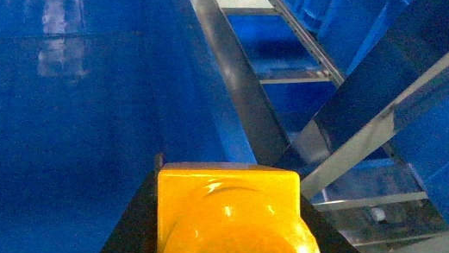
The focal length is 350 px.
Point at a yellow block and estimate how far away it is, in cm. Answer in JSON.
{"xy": [229, 232], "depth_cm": 6.1}
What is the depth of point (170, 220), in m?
0.073
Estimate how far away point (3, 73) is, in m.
0.472
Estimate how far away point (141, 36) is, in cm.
54.5
